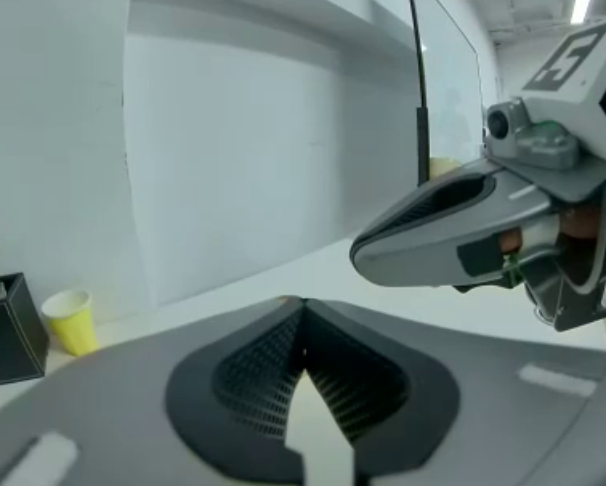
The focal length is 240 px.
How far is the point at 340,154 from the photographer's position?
0.868 metres

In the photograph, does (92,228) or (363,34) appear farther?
(363,34)

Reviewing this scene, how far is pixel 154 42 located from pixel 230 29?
214 mm

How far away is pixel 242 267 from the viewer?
718 mm

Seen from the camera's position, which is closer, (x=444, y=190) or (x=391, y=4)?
(x=444, y=190)

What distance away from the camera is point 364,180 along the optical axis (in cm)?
100.2

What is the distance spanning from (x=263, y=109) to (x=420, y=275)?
0.657 metres

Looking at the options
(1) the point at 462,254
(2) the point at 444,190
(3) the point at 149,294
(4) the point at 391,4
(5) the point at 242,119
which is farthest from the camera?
(4) the point at 391,4

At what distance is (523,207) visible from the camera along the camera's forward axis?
0.269 feet

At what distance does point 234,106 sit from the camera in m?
0.557

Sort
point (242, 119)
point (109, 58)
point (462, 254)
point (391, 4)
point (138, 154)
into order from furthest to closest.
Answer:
point (391, 4) → point (242, 119) → point (138, 154) → point (109, 58) → point (462, 254)

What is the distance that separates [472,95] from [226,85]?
138.9 centimetres

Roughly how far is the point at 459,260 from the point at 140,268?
429mm

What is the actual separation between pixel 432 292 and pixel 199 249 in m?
0.550

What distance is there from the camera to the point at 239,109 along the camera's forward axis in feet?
1.866

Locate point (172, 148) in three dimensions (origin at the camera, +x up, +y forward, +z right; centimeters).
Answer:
(20.9, 49.3, -31.0)

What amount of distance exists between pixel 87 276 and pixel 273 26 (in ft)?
2.595

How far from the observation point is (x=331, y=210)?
90.5 cm

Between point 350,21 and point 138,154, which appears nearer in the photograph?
point 138,154

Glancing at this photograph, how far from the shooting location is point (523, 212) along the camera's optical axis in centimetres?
8.0

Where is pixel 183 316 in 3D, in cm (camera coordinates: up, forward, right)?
(-13.1, 39.0, -19.6)

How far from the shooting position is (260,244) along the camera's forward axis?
73.7 centimetres

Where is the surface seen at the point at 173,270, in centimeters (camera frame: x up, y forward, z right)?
(-8.0, 58.5, -32.4)
